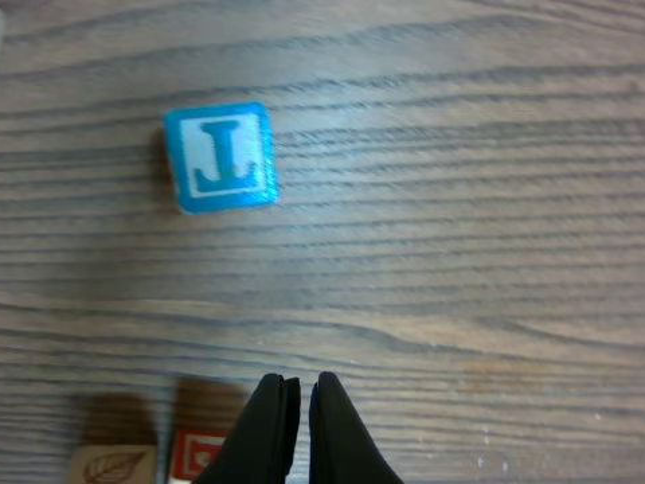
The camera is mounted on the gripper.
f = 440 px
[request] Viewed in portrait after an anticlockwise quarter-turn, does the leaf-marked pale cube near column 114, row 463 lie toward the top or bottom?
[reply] Bottom
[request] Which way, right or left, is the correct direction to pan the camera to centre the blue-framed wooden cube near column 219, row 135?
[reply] Left
